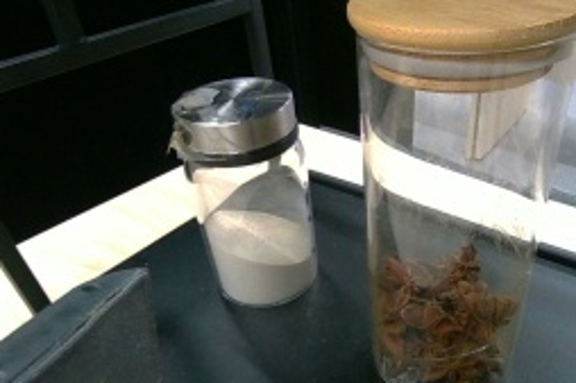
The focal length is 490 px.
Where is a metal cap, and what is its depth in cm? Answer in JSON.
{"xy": [236, 121], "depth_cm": 20.4}
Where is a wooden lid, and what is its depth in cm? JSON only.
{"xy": [470, 12], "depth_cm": 13.1}
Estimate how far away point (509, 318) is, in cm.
19.0
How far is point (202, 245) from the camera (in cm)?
31.7
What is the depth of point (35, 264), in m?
0.327
